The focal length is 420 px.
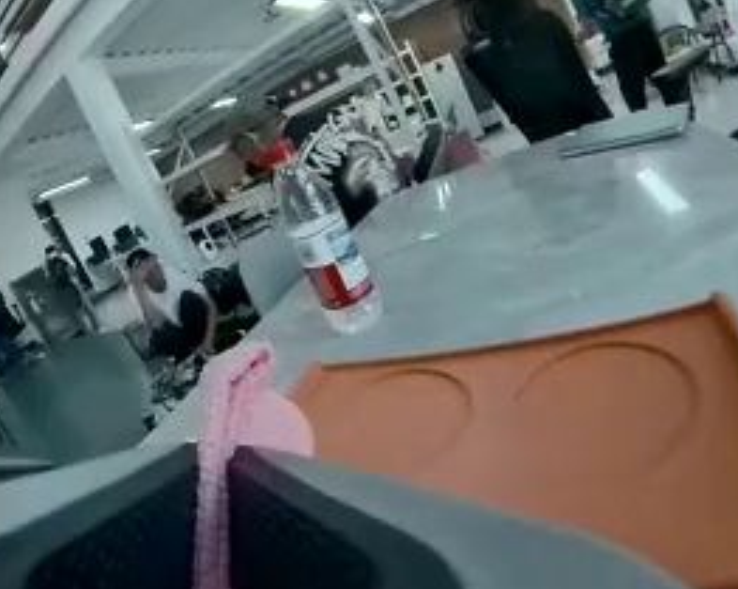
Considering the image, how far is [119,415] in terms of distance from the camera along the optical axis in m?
2.15

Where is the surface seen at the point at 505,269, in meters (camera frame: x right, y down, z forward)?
(0.153, -0.026, 0.495)

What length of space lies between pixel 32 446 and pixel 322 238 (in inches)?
108.23

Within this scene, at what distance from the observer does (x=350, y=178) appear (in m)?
1.23

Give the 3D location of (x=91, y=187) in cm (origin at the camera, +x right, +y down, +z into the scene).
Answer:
(-327.7, -126.6, 425.2)

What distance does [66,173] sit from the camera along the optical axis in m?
4.13

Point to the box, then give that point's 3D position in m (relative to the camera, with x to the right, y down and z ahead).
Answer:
(601, 432), at (0.099, 0.058, 0.181)

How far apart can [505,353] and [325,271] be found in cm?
25.1

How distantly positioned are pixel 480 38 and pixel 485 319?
109.5 centimetres

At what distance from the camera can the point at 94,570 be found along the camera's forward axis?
0.06 metres

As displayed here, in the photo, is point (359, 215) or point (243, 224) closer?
point (359, 215)

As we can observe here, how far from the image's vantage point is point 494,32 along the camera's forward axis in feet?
3.69

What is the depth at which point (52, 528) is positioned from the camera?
0.05 meters

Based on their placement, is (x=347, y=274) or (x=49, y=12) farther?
(x=49, y=12)

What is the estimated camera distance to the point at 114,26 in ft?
7.62

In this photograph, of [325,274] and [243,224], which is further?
[243,224]

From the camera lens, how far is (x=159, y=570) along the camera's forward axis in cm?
7.8

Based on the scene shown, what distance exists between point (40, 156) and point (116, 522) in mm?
5432
